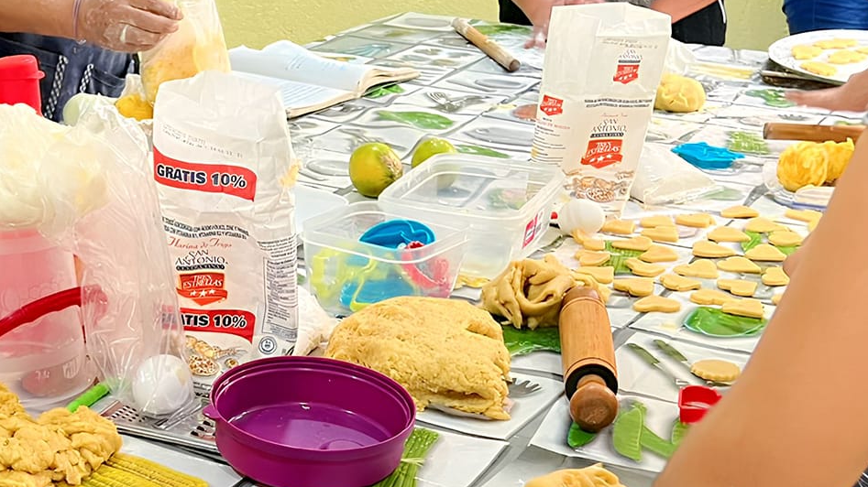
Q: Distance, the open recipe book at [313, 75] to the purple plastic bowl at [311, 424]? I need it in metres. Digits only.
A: 1.019
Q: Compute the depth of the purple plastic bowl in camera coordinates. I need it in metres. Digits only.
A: 1.090
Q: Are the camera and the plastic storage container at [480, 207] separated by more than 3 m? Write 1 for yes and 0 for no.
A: 0
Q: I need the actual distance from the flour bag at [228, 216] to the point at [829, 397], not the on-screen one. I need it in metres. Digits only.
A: 0.510
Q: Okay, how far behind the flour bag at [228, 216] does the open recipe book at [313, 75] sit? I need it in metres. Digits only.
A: 0.920
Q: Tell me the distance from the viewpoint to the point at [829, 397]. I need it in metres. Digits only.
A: 0.673
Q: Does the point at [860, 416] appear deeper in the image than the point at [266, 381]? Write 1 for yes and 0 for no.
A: 0
